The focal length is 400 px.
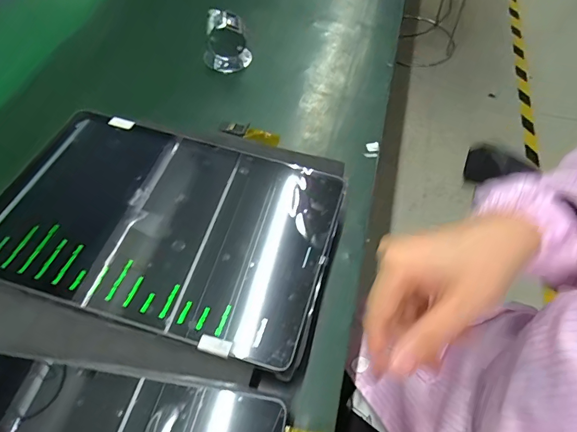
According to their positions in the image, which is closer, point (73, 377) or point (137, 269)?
point (73, 377)

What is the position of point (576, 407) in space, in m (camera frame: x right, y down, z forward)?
(0.139, 0.092, 0.186)

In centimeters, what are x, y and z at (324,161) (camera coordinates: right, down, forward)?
(3.3, -4.9, 35.8)

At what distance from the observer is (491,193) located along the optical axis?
0.284 m

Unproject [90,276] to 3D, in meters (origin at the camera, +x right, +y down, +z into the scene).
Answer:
(-0.138, 0.042, 0.283)

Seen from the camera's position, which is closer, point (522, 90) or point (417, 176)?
point (417, 176)

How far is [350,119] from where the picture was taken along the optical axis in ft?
1.449

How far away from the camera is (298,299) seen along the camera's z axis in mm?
276

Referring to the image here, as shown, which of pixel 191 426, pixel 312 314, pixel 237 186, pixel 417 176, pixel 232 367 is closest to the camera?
pixel 191 426

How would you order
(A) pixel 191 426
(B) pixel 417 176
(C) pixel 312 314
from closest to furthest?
(A) pixel 191 426, (C) pixel 312 314, (B) pixel 417 176

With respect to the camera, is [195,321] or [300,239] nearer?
[195,321]

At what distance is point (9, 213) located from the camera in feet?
1.023

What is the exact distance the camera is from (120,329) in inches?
10.37

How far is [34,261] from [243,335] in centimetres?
16.0

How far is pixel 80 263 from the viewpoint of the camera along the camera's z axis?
0.949 ft

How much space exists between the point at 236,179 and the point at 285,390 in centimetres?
16.8

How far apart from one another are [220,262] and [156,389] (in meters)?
0.092

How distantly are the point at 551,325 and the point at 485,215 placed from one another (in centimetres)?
8.1

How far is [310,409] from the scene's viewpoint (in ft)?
0.907

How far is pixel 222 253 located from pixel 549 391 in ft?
0.714

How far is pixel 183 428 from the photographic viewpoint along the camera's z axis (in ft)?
0.759

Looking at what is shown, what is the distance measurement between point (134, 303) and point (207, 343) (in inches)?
2.30

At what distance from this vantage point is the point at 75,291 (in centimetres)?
27.7
